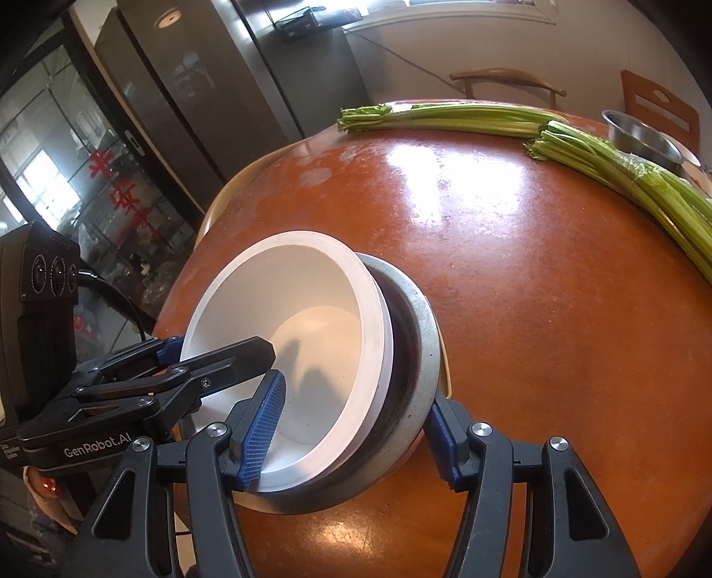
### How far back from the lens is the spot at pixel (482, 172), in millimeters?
Roughly 285 millimeters.

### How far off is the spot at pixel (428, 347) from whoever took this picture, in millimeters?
Looks like 98 millimeters.

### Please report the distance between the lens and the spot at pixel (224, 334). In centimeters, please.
I'd estimate 14.0 centimeters.

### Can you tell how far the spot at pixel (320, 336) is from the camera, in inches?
It's about 5.6 inches away.

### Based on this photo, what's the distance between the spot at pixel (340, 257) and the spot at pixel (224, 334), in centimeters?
It's about 8.0 centimeters.

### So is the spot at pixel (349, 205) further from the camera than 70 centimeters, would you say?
no

